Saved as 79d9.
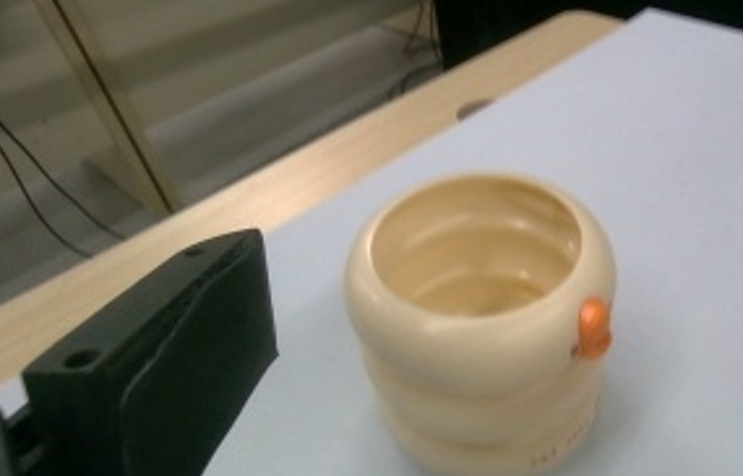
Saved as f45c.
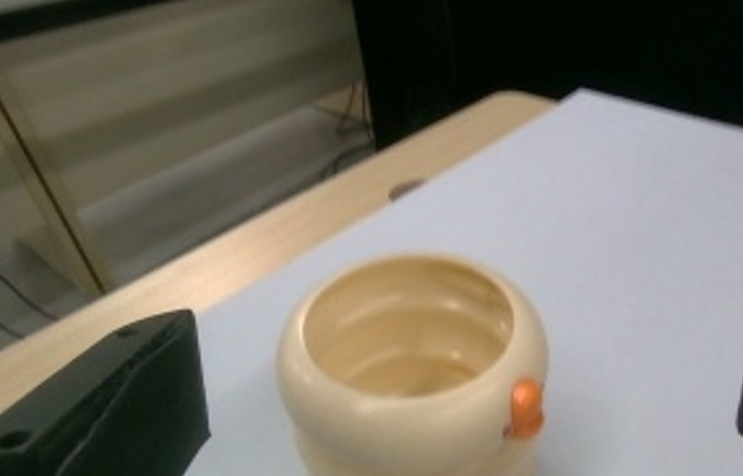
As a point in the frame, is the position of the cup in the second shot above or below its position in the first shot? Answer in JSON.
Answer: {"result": "below"}
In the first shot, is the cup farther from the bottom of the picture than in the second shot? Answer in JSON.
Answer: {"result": "yes"}
